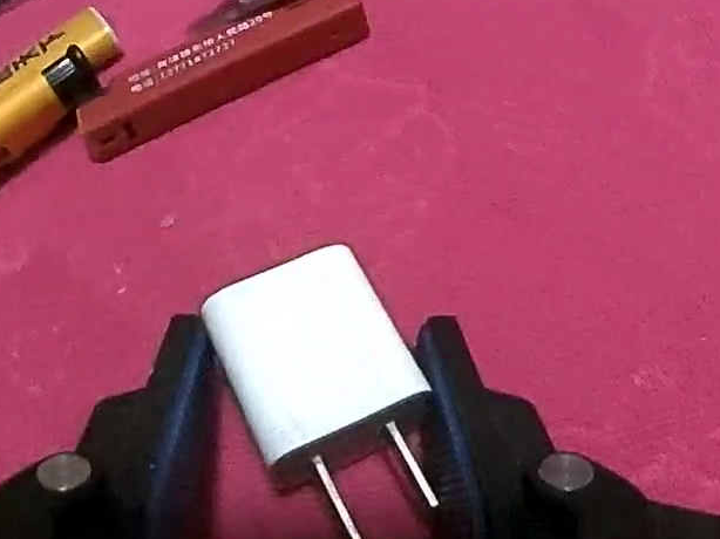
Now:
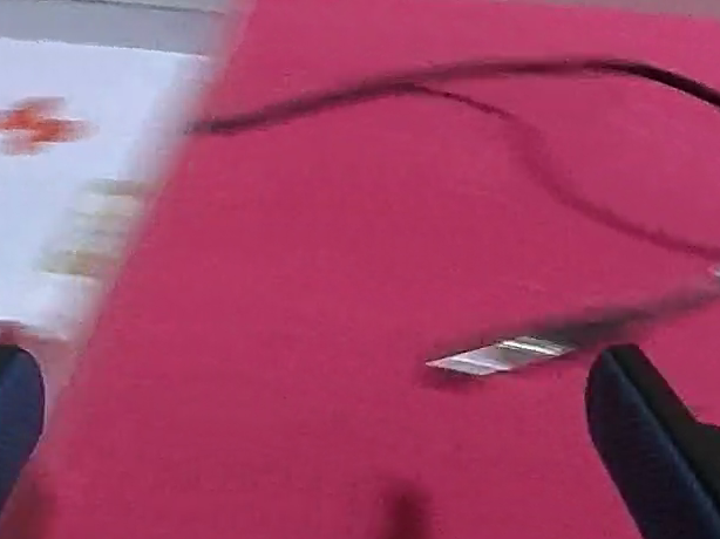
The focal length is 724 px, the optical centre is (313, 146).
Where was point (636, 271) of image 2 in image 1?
out of view
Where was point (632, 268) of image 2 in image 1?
out of view
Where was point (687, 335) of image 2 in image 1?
out of view
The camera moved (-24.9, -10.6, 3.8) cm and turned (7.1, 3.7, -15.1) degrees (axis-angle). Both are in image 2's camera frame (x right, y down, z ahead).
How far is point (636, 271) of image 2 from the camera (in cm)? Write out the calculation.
In image 1: out of view, so can't triangulate
Depth by eye ≈ 23.1 cm
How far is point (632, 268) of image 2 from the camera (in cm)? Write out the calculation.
In image 1: out of view, so can't triangulate
Depth by eye ≈ 23.2 cm
